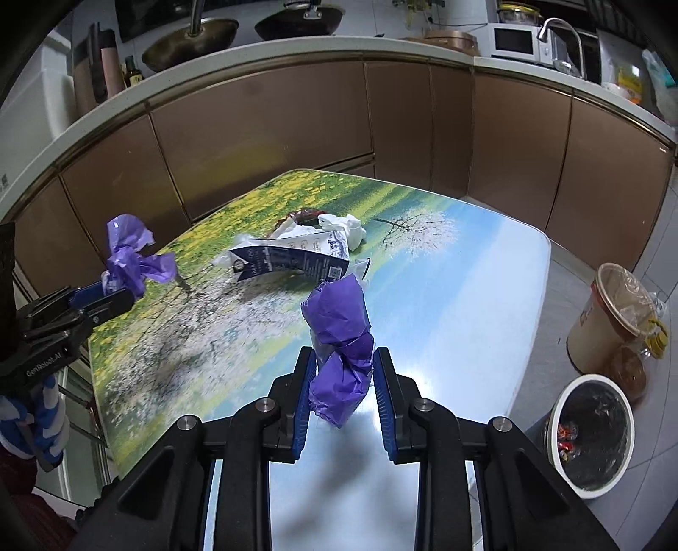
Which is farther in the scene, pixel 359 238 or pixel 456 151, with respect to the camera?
pixel 456 151

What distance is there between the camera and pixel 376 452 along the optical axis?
0.540 feet

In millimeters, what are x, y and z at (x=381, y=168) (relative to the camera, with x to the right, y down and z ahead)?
(123, -400, 802)

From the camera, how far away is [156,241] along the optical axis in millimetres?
523

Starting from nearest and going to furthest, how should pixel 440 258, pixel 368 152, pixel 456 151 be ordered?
1. pixel 440 258
2. pixel 368 152
3. pixel 456 151

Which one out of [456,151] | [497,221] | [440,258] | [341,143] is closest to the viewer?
[440,258]

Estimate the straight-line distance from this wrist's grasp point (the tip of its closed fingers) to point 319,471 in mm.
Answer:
104

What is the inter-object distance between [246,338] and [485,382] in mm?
232

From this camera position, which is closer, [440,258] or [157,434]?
[157,434]

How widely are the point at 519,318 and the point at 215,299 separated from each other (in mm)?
352

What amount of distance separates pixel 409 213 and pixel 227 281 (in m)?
0.284

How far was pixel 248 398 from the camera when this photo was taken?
206 millimetres

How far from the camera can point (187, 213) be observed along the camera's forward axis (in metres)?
0.540

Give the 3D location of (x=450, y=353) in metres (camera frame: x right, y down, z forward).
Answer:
(0.094, 0.057, 0.214)

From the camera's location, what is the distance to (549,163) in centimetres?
70.5

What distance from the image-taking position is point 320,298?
122 millimetres

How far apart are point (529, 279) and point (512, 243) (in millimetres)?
72

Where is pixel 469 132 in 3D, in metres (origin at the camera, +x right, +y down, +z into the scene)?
(0.569, -0.709, 0.934)

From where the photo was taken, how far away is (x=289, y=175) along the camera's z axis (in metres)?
0.586

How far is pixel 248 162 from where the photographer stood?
0.561 m

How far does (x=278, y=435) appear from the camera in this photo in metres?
0.069

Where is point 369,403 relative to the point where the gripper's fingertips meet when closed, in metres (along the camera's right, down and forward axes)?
(0.019, 0.054, 0.064)

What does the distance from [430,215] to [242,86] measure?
0.509 m

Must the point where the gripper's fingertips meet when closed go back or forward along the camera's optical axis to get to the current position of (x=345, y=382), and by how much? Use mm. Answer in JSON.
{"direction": "back", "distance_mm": 18}

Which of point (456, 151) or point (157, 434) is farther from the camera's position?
point (456, 151)

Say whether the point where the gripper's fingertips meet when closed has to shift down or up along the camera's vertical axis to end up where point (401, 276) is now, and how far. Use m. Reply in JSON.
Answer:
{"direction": "up", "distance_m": 0.050}

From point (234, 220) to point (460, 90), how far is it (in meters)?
1.015
